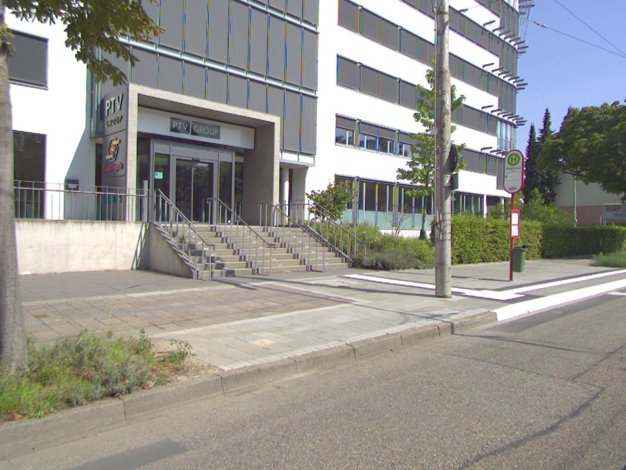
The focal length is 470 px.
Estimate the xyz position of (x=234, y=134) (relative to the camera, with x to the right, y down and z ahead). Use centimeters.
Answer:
(-313, -389, 1857)

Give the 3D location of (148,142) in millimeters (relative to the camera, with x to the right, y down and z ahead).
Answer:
(-5814, -3144, 16036)

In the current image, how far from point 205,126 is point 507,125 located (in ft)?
102

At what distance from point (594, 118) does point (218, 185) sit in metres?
26.3

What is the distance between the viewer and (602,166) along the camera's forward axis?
92.1 feet

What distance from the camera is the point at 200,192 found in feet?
66.0

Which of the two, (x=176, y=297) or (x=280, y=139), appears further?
(x=280, y=139)

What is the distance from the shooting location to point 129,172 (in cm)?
1423

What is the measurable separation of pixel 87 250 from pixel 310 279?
5.88 metres

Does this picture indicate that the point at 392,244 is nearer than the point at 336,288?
No

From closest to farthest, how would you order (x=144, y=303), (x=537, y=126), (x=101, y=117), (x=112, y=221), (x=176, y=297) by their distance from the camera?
(x=144, y=303) < (x=176, y=297) < (x=112, y=221) < (x=101, y=117) < (x=537, y=126)

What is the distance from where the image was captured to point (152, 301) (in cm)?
804

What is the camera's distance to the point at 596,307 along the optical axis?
10.0m

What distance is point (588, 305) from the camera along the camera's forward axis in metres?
10.5

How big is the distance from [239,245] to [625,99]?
28.1m

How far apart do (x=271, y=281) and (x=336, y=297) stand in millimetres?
2224

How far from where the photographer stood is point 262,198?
1914 cm

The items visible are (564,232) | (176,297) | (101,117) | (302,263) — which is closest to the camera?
(176,297)

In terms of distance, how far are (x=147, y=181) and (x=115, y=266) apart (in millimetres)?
3321

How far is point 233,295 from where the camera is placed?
9091 millimetres

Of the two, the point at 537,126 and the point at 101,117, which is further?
the point at 537,126

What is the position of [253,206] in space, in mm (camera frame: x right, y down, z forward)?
(-2518, -1163, 19482)

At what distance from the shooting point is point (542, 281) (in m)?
13.1
